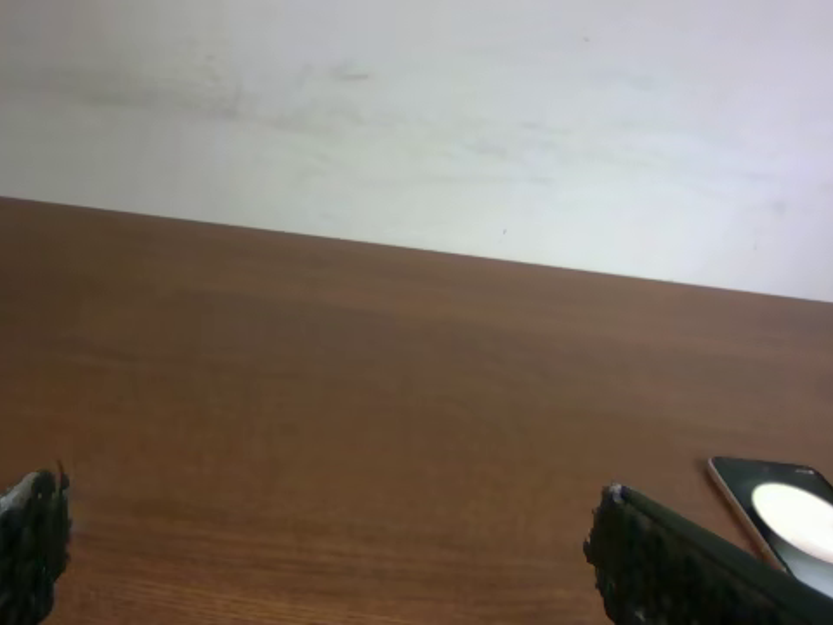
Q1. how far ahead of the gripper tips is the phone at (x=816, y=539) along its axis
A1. 15.6cm from the fingertips.

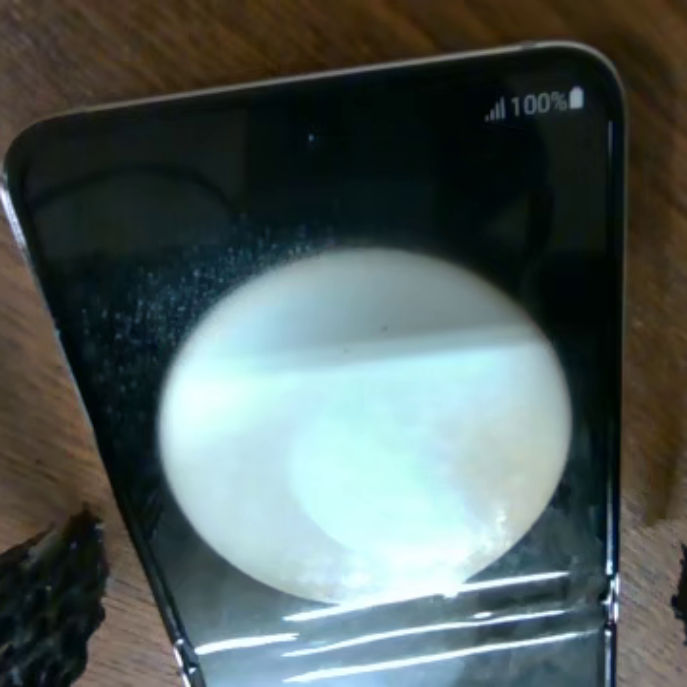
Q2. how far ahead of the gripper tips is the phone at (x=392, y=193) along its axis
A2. 0.6cm from the fingertips.

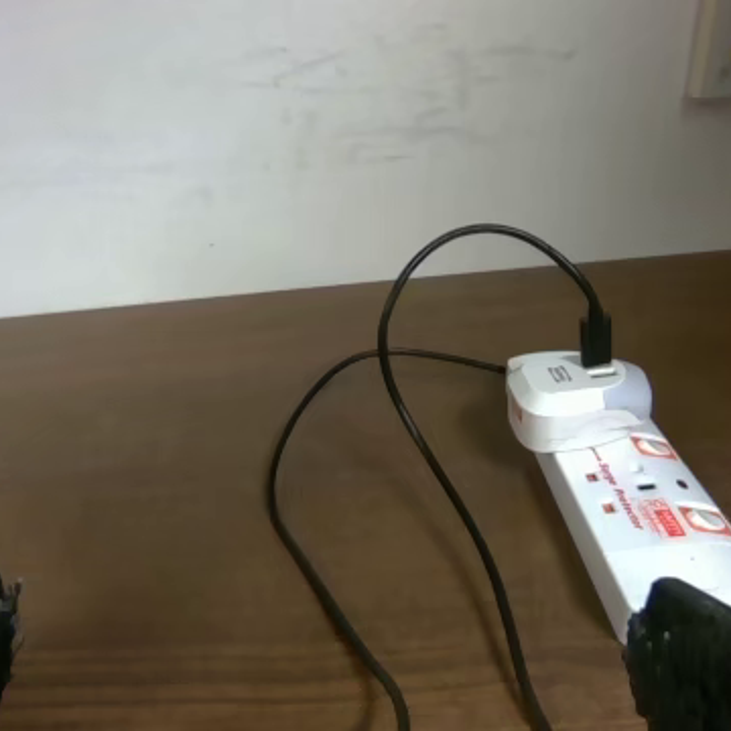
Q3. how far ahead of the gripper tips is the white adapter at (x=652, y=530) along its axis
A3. 16.4cm from the fingertips.

